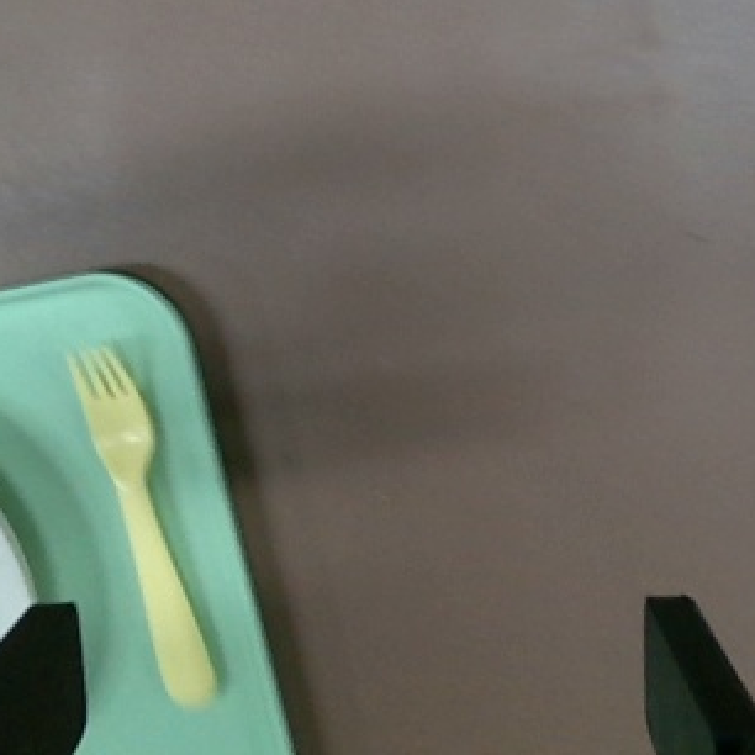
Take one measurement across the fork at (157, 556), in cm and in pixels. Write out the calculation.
Real size: about 15.8 cm
Edge pixels: (96, 348), (202, 705)
Apparent size = sqrt((202 - 96)^2 + (705 - 348)^2) = 372 px
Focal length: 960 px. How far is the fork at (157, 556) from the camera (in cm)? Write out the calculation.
Depth = focal length * real size / apparent size = 960 * 15.8 / 372 = 40.8 cm
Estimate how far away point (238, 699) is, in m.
0.401
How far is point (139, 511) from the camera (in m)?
0.388
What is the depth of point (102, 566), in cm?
39.8
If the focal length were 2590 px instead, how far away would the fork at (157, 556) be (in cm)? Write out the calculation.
Depth = focal length * real size / apparent size = 2590 * 15.8 / 372 = 110.0 cm
